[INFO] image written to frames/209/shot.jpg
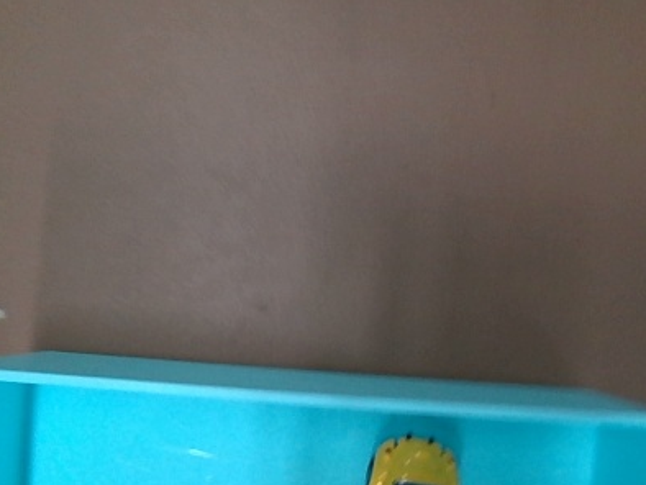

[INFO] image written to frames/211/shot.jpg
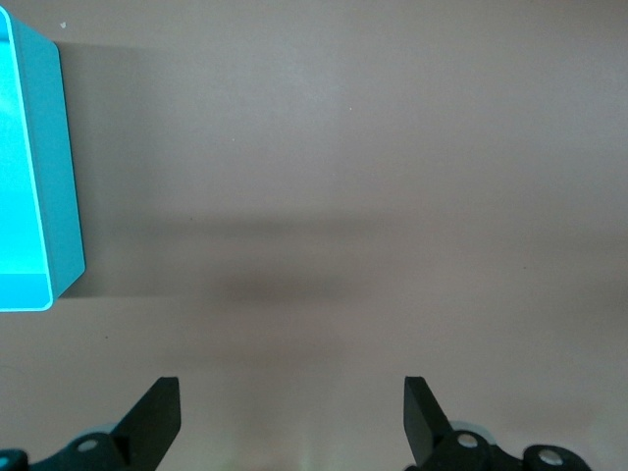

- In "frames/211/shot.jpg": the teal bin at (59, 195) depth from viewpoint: 46.2 cm
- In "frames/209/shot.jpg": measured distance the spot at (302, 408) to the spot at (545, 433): 12.9 cm
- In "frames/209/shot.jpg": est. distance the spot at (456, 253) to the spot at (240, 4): 16.7 cm
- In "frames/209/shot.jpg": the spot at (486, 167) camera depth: 32.9 cm
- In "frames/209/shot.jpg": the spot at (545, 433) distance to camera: 32.2 cm
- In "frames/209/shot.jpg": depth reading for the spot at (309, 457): 32.4 cm
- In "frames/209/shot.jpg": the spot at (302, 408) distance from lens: 32.5 cm
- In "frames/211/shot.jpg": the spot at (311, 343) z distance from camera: 60.4 cm
